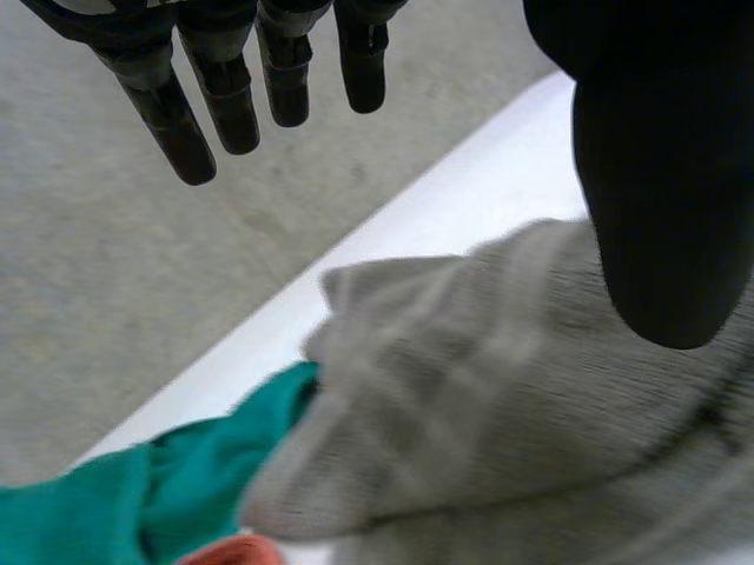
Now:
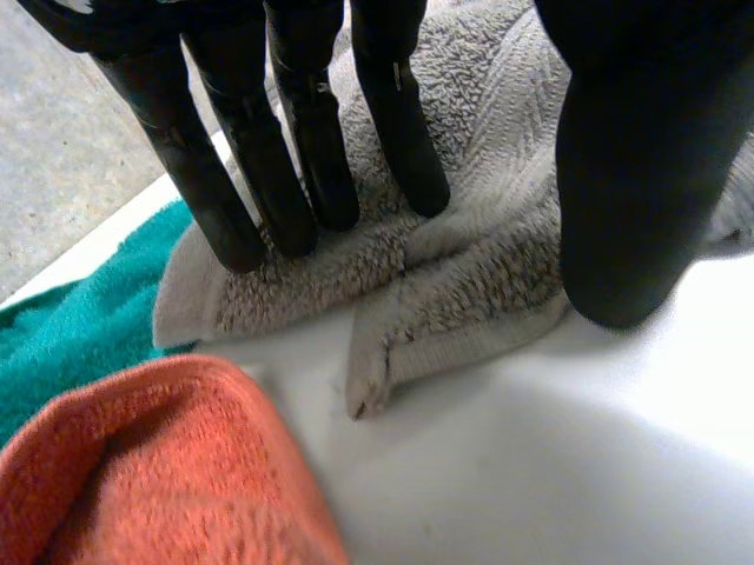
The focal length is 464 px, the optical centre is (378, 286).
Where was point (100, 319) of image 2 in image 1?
[213, 475]
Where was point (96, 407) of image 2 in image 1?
[201, 561]
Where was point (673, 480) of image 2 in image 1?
out of view
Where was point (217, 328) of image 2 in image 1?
[268, 512]
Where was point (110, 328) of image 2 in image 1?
[217, 486]
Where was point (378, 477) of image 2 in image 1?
out of view
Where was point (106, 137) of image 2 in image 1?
[239, 268]
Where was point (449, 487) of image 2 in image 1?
out of view
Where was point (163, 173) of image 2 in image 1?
[277, 292]
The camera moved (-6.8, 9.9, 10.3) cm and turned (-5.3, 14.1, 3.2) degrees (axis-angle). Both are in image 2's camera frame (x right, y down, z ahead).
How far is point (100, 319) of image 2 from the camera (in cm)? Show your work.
In image 1: (213, 475)
Lens distortion: small
With the camera's turn undone = (213, 475) rotated by (5.3, -14.1, -3.2) degrees = (89, 459)
Shift in y = 459 − 319 = 140 px
Pixels from centre = 459 − 286 = 173 px
Depth = (focal length × move down − pixels from centre × move ahead) ÷ shift = (464 × 9.9 − 173 × 10.3) ÷ 140 = (4593.6 − 1781.9) ÷ 140 = 2811.7 ÷ 140 = 20.1 cm
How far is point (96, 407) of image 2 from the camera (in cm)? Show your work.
In image 1: (201, 561)
Lens distortion: small
With the camera's turn undone = (201, 561) rotated by (5.3, -14.1, -3.2) degrees = (85, 550)
Shift in y = 550 − 407 = 143 px
Pixels from centre = 550 − 286 = 264 px
Depth = (focal length × move down − pixels from centre × move ahead) ÷ shift = (464 × 9.9 − 264 × 10.3) ÷ 143 = (4593.6 − 2719.2) ÷ 143 = 1874.4 ÷ 143 = 13.1 cm
